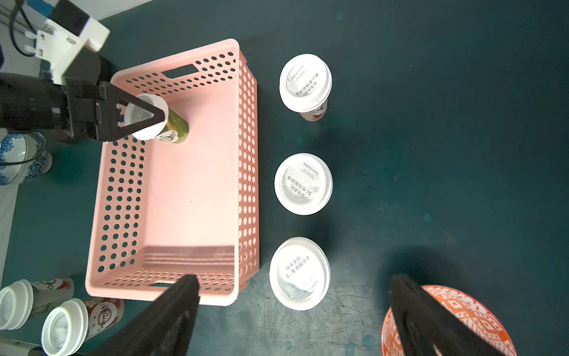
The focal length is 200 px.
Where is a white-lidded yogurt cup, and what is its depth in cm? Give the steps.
Location: (305, 82)
Endpoints: (279, 81), (330, 91)
Apparent size = sqrt((330 - 279)^2 + (91 - 81)^2) = 52 px
Real size ≈ 7.1 cm
Distance = focal length * real size / apparent size = 200 * 7.1 / 52 = 27.3 cm
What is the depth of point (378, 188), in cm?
29.3
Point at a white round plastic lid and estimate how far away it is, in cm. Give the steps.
Location: (303, 177)
Endpoints: (303, 153), (303, 214)
Apparent size = 214 - 153 = 61 px
Real size ≈ 7.1 cm
Distance = focal length * real size / apparent size = 200 * 7.1 / 61 = 23.3 cm
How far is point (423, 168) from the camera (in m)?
0.282
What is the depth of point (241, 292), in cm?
31.9
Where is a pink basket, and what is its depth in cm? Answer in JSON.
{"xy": [176, 218], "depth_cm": 37.0}
